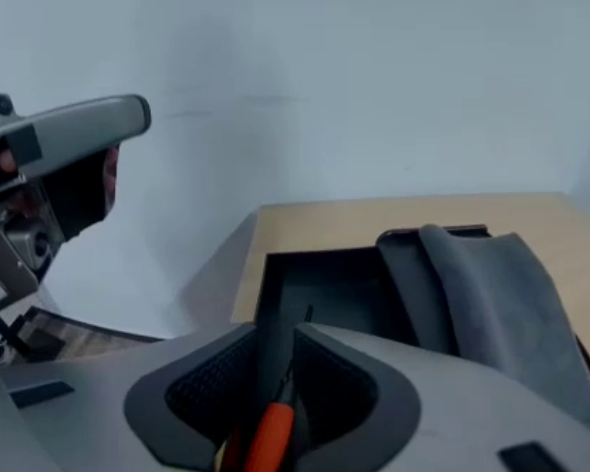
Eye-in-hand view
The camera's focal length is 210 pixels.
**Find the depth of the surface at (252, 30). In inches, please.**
The surface at (252, 30) sits 11.7in from the camera.

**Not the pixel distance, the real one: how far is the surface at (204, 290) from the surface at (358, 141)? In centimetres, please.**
Measured point to point, the surface at (204, 290) and the surface at (358, 141) are 67.5cm apart.

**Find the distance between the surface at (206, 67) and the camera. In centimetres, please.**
From the viewpoint of this photo, the surface at (206, 67) is 33.7cm away.

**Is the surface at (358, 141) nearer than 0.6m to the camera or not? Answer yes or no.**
Yes.

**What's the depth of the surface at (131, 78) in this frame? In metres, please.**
The depth of the surface at (131, 78) is 0.336m.

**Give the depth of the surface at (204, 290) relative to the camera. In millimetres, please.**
From where the picture was taken, the surface at (204, 290) is about 718mm away.

